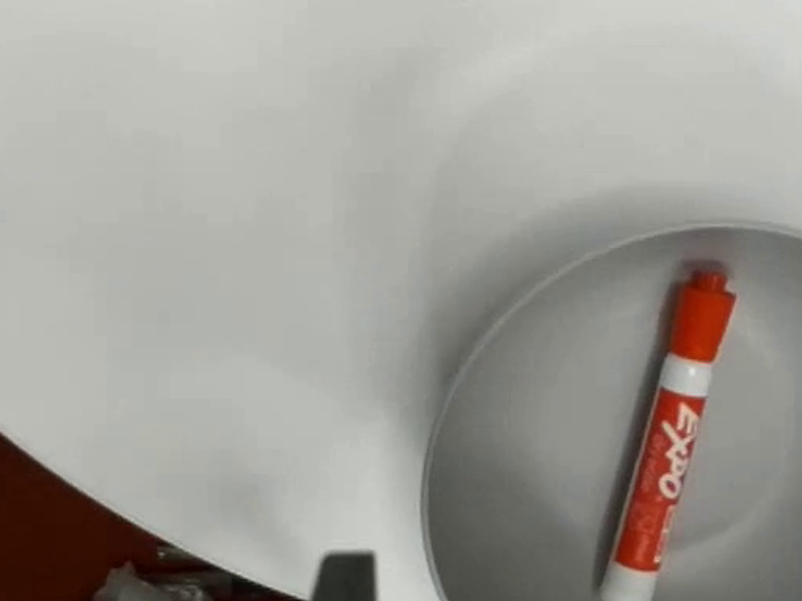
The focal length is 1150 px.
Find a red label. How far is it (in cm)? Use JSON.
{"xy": [678, 411], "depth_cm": 38.4}
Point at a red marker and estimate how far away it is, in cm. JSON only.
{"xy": [705, 302], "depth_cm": 37.6}
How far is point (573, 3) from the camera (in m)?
0.36
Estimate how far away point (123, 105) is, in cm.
35.9
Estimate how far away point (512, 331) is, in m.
0.37
